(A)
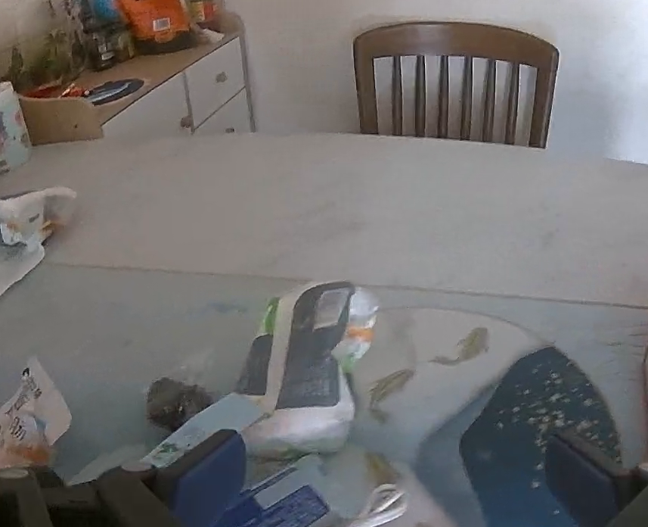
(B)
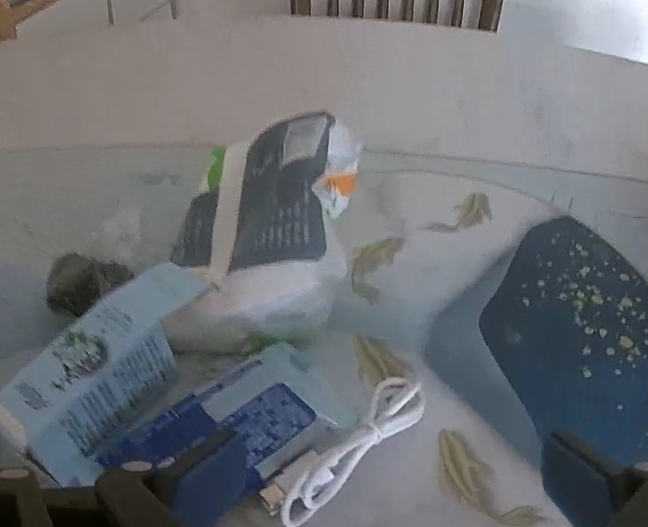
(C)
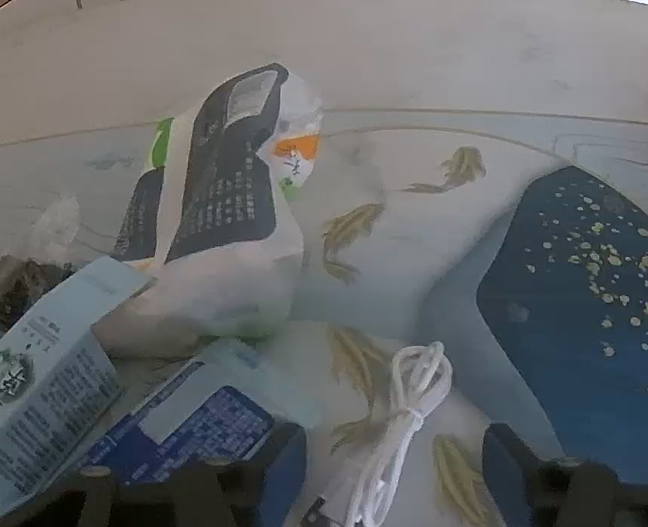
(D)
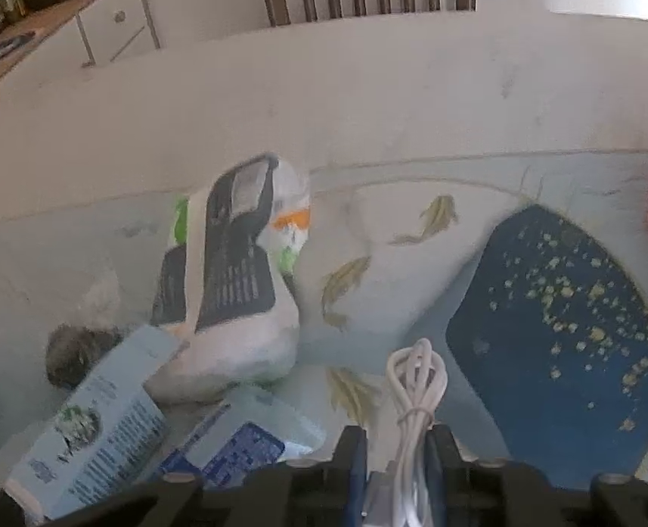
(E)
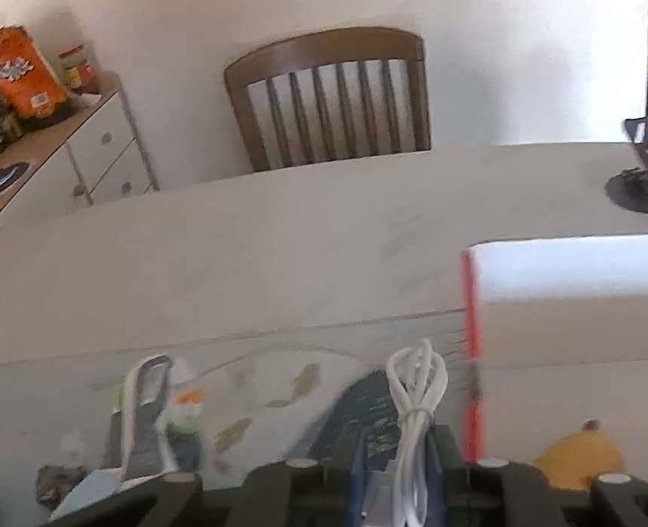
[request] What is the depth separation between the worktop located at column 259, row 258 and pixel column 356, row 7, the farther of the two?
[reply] 60.7 cm
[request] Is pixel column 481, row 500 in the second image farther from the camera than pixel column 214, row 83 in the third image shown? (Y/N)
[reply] N
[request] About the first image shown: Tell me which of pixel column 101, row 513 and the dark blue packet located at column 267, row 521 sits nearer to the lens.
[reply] Pixel column 101, row 513
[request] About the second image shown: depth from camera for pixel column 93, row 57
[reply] 54.0 cm
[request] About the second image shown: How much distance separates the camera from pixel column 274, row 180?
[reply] 23.8 cm
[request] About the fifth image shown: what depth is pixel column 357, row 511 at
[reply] 9.9 cm
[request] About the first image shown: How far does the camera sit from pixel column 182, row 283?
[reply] 48.7 cm
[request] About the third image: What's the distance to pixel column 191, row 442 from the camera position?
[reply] 15.6 cm
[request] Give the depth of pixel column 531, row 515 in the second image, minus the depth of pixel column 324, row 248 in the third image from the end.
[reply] -5.9 cm
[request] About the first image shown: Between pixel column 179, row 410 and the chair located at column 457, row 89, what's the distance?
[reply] 110.9 cm
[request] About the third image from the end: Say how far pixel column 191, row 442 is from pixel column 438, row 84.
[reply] 26.7 cm
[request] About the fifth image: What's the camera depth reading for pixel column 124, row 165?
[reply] 130.6 cm
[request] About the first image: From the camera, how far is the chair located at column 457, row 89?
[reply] 124.2 cm
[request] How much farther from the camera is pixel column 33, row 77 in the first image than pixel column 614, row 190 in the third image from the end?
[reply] 70.3 cm
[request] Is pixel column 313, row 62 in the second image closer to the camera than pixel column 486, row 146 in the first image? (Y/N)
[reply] Y
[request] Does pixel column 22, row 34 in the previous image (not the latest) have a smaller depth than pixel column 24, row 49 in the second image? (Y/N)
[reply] N
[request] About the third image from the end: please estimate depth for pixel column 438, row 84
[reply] 33.8 cm
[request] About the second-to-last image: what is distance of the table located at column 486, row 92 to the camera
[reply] 41.9 cm
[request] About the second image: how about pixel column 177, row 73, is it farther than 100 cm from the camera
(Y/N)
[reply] N
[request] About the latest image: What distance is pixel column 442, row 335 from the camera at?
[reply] 43.1 cm
